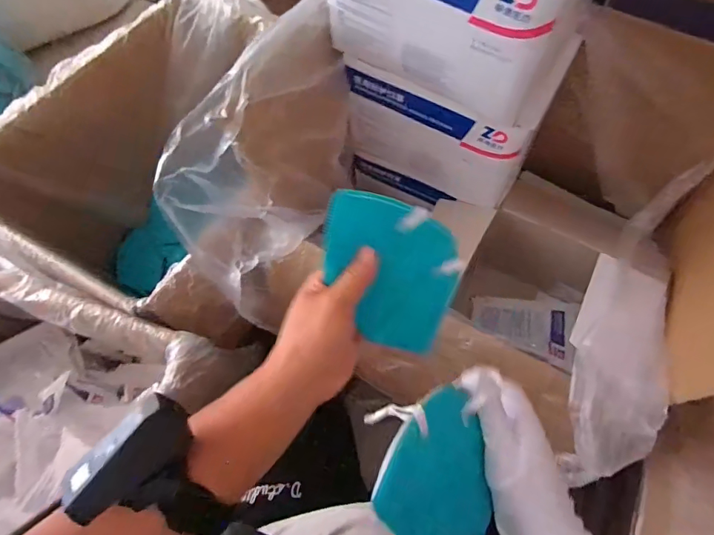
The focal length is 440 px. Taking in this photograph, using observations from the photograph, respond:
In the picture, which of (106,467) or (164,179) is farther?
(164,179)

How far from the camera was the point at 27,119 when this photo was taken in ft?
2.539

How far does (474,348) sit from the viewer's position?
56.3cm

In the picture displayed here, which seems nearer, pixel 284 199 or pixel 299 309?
pixel 299 309

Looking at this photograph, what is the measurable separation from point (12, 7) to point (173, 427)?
6.070ft

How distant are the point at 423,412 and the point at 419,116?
0.422 m

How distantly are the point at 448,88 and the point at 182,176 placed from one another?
319 mm

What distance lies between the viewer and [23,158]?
0.791m

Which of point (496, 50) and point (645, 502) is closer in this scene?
point (496, 50)

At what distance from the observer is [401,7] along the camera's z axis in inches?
18.10

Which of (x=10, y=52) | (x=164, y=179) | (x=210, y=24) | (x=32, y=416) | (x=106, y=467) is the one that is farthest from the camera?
(x=10, y=52)

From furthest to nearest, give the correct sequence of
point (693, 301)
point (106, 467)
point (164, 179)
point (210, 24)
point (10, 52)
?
point (10, 52) > point (210, 24) > point (693, 301) > point (164, 179) > point (106, 467)

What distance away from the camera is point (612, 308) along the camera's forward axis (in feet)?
1.798

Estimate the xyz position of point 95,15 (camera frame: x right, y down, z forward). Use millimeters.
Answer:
(-987, -955, 1731)

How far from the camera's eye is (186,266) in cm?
62.2

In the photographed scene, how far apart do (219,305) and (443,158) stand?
407 millimetres

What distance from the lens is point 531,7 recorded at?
1.246ft

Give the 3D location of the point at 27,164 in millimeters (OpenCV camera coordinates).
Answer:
(-570, -178, 801)

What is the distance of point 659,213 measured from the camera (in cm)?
66.0

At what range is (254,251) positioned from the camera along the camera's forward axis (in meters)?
0.622

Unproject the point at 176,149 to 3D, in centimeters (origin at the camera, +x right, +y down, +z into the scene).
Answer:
(-18.7, -12.3, 46.9)

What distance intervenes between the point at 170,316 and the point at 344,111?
36.4 centimetres

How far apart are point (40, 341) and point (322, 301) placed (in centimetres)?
66.4
